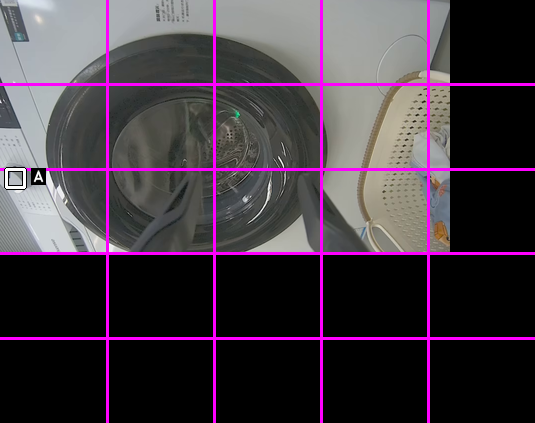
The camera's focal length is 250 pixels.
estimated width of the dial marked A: 0.053 metres
